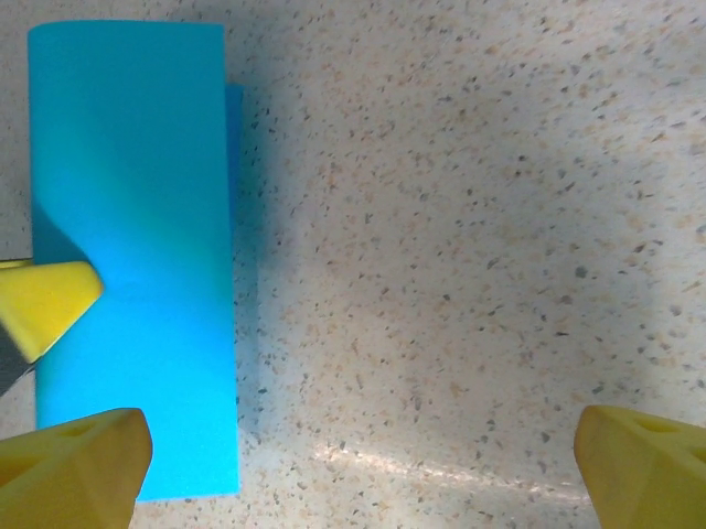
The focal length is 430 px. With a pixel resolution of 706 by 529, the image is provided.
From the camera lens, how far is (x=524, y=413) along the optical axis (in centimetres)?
15.0

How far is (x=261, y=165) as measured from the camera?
0.688 feet

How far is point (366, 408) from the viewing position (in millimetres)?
180

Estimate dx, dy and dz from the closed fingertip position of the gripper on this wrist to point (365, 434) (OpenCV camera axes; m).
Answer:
(0.003, 0.035, 0.088)

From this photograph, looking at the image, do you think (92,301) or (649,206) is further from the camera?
(92,301)

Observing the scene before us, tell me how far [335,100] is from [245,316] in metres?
0.111

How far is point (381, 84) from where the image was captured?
0.179 metres

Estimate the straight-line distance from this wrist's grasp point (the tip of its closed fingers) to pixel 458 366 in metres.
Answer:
0.078

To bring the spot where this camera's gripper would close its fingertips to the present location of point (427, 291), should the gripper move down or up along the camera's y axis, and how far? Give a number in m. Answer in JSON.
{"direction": "up", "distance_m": 0.026}

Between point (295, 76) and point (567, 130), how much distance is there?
0.400 ft

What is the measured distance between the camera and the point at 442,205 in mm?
165

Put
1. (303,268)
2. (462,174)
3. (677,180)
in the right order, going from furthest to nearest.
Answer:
(303,268) > (462,174) > (677,180)

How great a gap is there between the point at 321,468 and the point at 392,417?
0.147 feet

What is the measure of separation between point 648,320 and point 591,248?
2.7cm

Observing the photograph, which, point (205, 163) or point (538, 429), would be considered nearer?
point (538, 429)

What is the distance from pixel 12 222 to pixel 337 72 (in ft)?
0.996

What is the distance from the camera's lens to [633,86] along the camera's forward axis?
0.135 meters

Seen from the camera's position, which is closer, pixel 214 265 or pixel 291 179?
pixel 214 265

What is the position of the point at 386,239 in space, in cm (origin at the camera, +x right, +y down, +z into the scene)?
(1.3, -1.2, 17.7)

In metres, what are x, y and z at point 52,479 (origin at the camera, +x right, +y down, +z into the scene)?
(-0.047, 0.033, 0.067)

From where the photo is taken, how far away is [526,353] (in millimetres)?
150

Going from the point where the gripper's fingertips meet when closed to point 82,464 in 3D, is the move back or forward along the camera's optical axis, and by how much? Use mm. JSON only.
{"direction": "back", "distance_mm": 19}

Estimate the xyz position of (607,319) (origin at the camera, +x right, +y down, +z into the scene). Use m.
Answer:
(0.081, 0.016, 0.138)

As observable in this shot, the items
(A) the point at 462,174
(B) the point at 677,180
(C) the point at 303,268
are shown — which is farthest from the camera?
(C) the point at 303,268

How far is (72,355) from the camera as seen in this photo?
0.172 meters

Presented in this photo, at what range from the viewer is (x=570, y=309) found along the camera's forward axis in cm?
14.3
